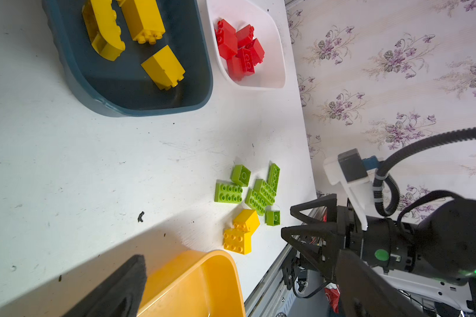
Point the gripper at the white plastic tray at (230, 7): going by the camera picture, up or down? -> up
Horizontally speaking, is the white plastic tray at (230, 7) right of the tool tip? (yes/no) -> no
The dark teal-blue plastic tray at (115, 88) left of the gripper? (yes/no) -> yes
